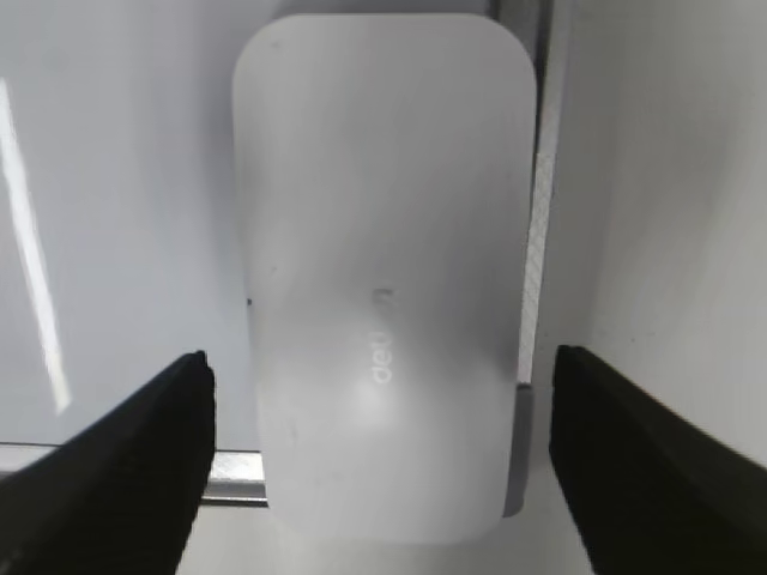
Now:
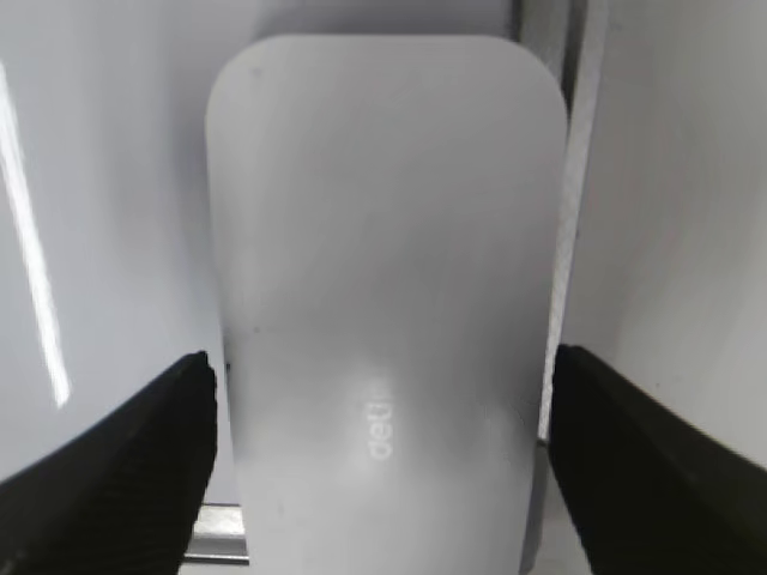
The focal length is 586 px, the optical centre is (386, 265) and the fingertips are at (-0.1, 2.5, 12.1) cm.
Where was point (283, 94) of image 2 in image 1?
[300, 62]
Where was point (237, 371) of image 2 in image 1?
[257, 306]
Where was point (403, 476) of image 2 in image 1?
[402, 405]
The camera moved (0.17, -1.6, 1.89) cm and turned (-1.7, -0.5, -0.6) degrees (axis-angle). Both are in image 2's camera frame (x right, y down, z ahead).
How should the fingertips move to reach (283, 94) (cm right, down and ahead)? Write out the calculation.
Same point in image 1: (300, 62)
Lens distortion: small
Without the rotation = (300, 62) rotated by (1.7, 0.5, 0.6) degrees = (307, 42)
Disparity in y = 42 - 94 = -52 px
Pixels from centre = 42 - 265 = -223 px
Depth = (focal length × move down - pixels from centre × move ahead) / disparity = (586 × (-1.6) - (-223) × 1.89) / (-52) = (-937.6 - (-421.47)) / (-52) = -516.13 / (-52) = 9.9 cm
Right of the camera = (x - centre x) × depth / focal length = (283 - 386) × 9.9 / 586 = -1.7 cm
Down from the camera = (y - centre y) × depth / focal length = (94 - 265) × 9.9 / 586 = -2.9 cm
From the fingertips = (right, down, depth) - fingertips = (-1.7, -2.9, 9.9) - (-0.1, 2.5, 12.1) = (-1.6, -5.4, -2.2) cm
Would closing now pinch that exact spot? no
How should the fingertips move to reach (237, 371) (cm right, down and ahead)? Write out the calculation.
Same point in image 1: (257, 306)
Lens distortion: small
Without the rotation = (257, 306) rotated by (1.7, 0.5, 0.6) degrees = (262, 287)
Disparity in y = 287 - 371 = -84 px
Pixels from centre = 287 - 265 = 22 px
Depth = (focal length × move down - pixels from centre × move ahead) / disparity = (586 × (-1.6) - 22 × 1.89) / (-84) = (-937.6 - 41.58) / (-84) = -979.18 / (-84) = 11.7 cm
Right of the camera = (x - centre x) × depth / focal length = (237 - 386) × 11.7 / 586 = -3.0 cm
Down from the camera = (y - centre y) × depth / focal length = (371 - 265) × 11.7 / 586 = 2.1 cm
From the fingertips = (right, down, depth) - fingertips = (-3.0, 2.1, 11.7) - (-0.1, 2.5, 12.1) = (-2.9, -0.4, -0.4) cm
Would closing now pinch that exact spot? maybe
